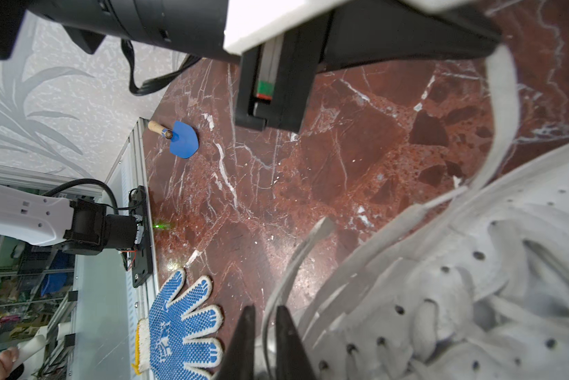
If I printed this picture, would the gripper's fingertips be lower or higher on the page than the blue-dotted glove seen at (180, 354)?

In the picture, the gripper's fingertips appear higher than the blue-dotted glove seen at (180, 354).

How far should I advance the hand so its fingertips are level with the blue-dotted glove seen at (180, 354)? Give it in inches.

The blue-dotted glove seen at (180, 354) is 5.2 in ahead.

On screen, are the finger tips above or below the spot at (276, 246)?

The finger tips appear below the spot at (276, 246) in the photo.

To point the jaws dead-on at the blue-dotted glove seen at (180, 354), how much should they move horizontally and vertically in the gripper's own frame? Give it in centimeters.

To center the blue-dotted glove seen at (180, 354) on the tool axis, the gripper moves 11.3 cm left and 26.1 cm down.

